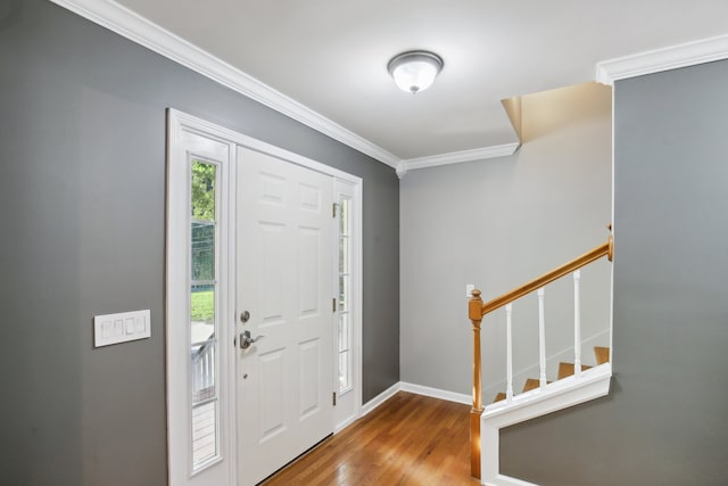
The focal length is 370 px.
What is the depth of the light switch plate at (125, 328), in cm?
155.1
